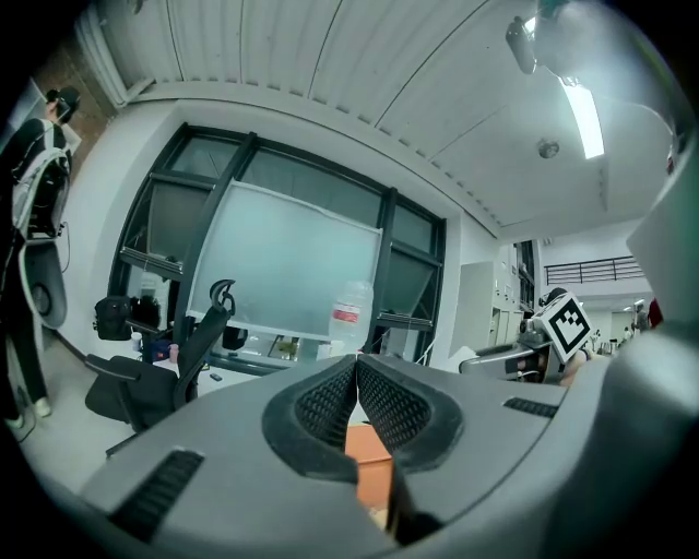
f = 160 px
Input: Camera-wise, the spot at column 206, row 277 or the spot at column 462, row 322, which is closer?
Output: the spot at column 206, row 277
Input: What distance separates the spot at column 374, row 206 from the spot at column 466, row 178? A rough figure will do.
Output: 1.2 m
Input: What's the depth of the spot at column 374, row 206 in this frame? A rough figure will do.
Output: 1.9 m
